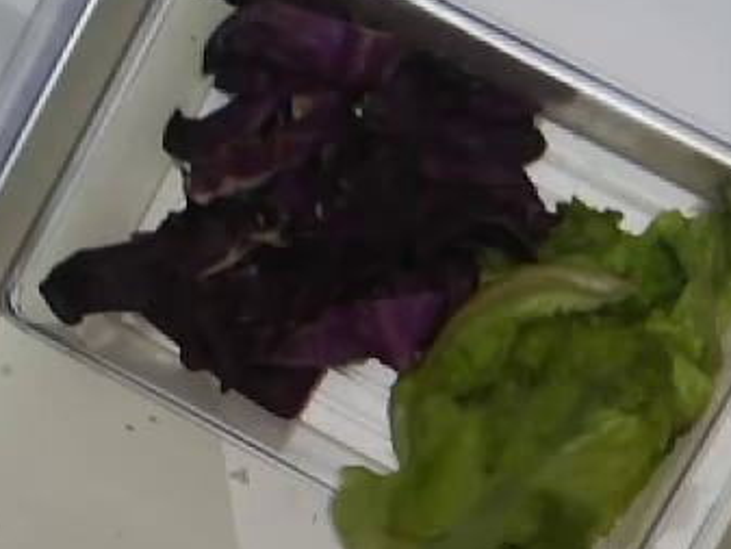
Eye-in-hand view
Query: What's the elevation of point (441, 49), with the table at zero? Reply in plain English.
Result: Relative to the table, the height of point (441, 49) is 1.9 cm.
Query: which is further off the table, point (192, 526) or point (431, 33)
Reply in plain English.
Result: Of point (192, 526) and point (431, 33), point (431, 33) is higher.
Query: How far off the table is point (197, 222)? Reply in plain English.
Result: Measured up from the table, point (197, 222) is at 3.3 cm.
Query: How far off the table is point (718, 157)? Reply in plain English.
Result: Relative to the table, the height of point (718, 157) is 3.3 cm.
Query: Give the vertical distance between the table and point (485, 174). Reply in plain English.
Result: Measured up from the table, point (485, 174) is at 3.0 cm.
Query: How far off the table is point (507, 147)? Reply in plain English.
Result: Point (507, 147) is 1.7 cm above the table.
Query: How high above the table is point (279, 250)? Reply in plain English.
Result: Relative to the table, the height of point (279, 250) is 3.2 cm.
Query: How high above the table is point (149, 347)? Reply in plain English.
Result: Point (149, 347) is 0.0 cm above the table.
